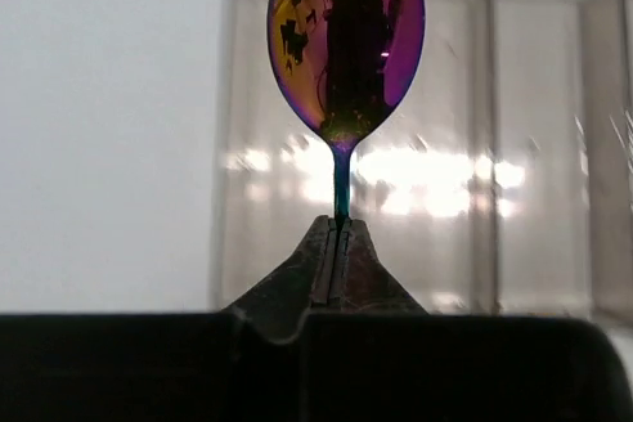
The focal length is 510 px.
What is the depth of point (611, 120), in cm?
34.9
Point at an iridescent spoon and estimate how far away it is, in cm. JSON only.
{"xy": [346, 8], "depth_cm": 12.8}
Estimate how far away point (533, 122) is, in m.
0.351
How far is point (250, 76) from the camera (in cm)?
36.3
